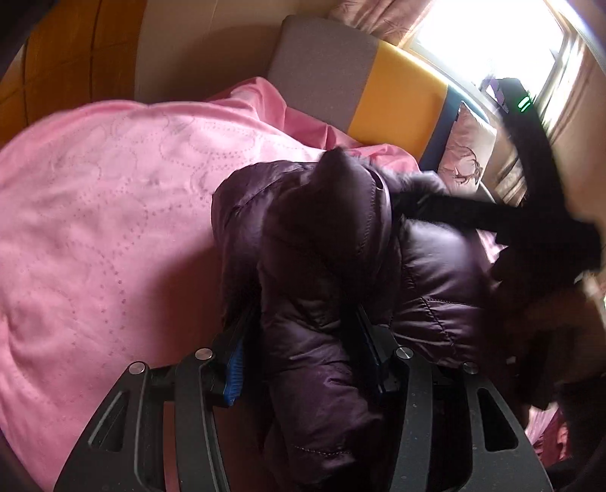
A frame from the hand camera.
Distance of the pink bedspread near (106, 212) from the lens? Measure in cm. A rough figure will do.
18 cm.
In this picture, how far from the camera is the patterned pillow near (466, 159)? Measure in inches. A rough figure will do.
33 in.
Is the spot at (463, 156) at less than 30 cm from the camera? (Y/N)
N.
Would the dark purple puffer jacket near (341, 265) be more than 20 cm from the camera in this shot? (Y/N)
N.
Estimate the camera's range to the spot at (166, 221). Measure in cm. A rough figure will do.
20 cm.
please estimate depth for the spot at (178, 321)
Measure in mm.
153 mm.
